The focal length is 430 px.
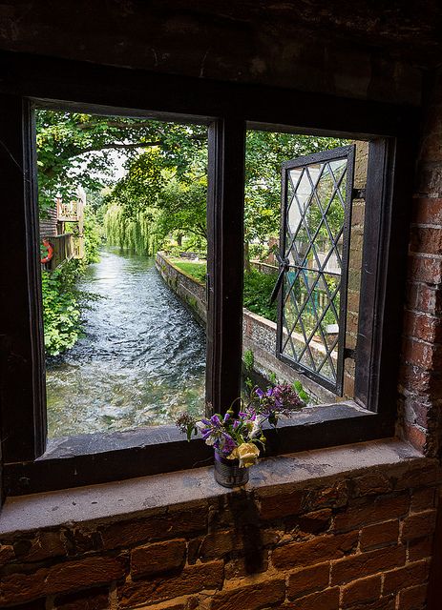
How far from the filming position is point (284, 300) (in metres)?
3.03

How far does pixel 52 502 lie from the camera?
4.16ft

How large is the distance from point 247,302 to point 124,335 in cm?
255

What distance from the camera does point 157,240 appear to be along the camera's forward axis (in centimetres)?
1491

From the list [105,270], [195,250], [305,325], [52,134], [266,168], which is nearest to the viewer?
[305,325]

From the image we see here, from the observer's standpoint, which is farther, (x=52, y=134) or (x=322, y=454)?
(x=52, y=134)

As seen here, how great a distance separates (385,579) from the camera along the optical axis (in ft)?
5.29

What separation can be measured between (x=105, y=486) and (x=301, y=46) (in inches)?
60.0

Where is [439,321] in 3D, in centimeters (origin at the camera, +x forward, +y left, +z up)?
(153, -78, -6)

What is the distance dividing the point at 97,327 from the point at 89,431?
14.3 ft

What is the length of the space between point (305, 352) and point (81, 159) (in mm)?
5108

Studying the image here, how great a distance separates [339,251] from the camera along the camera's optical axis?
98.2 inches

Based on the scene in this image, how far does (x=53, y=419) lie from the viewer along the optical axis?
507cm

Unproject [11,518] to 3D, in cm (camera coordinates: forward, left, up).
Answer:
(119, 58, -60)

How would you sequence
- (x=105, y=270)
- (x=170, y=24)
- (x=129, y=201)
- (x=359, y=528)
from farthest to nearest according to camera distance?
(x=105, y=270)
(x=129, y=201)
(x=359, y=528)
(x=170, y=24)

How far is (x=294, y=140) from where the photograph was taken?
6887 millimetres

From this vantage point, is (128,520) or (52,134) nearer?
(128,520)

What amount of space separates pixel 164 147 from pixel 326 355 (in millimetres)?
5206

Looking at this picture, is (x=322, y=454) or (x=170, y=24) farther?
(x=322, y=454)

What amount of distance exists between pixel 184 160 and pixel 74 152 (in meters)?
1.59

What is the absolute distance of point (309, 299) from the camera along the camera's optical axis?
2795 mm

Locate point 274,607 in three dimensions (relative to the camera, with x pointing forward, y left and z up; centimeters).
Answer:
(148, -18, -104)

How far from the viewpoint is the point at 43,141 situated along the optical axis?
573 centimetres
